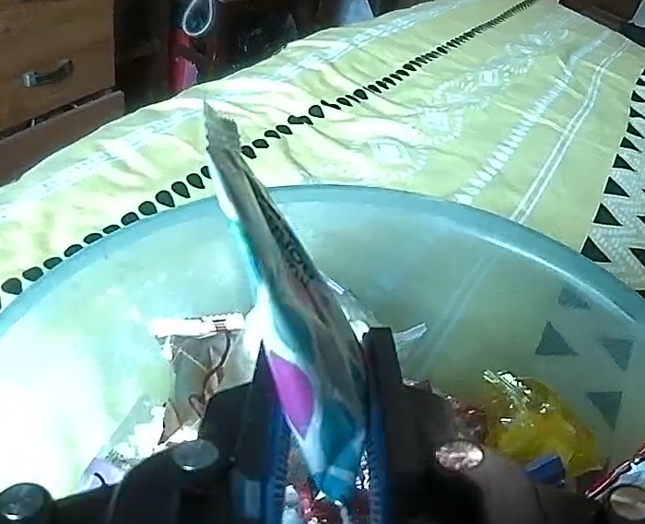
pale translucent basin in view	Yes.
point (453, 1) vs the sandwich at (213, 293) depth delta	Not in this picture.
yellow patterned bedspread pixel	(468, 87)
point (534, 322) z distance from camera	270 millimetres.
